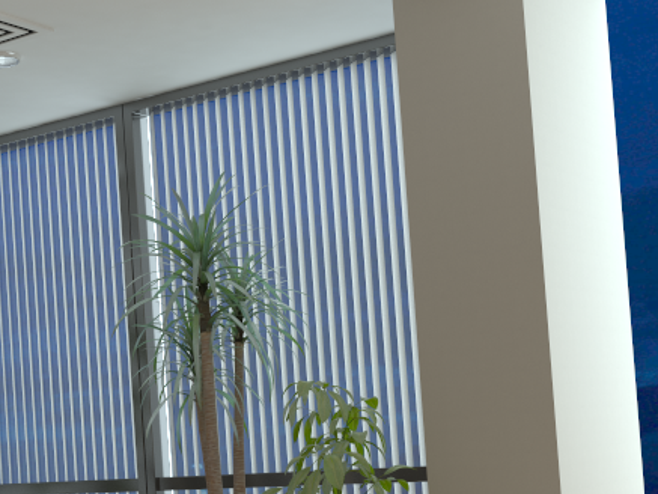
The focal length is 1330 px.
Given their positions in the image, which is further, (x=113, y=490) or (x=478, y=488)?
(x=113, y=490)

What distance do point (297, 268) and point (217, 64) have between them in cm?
121

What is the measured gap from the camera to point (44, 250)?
8.49 meters

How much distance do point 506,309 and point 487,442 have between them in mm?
576

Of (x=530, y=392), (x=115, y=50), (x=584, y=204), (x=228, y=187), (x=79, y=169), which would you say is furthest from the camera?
(x=79, y=169)

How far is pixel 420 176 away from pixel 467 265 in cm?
46

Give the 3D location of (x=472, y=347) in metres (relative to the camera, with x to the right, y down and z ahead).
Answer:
(0.62, 0.44, 5.88)

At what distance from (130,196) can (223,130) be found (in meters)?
0.69

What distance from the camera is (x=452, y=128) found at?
6017 millimetres

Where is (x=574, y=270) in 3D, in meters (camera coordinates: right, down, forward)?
(1.07, 0.11, 6.07)

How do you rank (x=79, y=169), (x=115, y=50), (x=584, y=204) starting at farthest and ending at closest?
(x=79, y=169) → (x=115, y=50) → (x=584, y=204)

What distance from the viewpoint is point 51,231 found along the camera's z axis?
330 inches

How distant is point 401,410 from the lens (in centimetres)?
714

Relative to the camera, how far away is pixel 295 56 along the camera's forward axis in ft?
24.4

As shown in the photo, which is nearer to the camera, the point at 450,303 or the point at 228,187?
the point at 450,303

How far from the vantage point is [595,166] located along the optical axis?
21.2 feet

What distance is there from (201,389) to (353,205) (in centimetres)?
142

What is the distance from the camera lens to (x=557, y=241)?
5.94 m

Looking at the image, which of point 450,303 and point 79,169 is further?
point 79,169

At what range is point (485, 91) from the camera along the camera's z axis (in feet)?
19.5

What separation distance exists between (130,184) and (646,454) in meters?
25.1

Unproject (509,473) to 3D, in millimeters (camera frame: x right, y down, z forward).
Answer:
(768, 971, 5747)

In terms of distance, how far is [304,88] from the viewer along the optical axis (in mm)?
7514
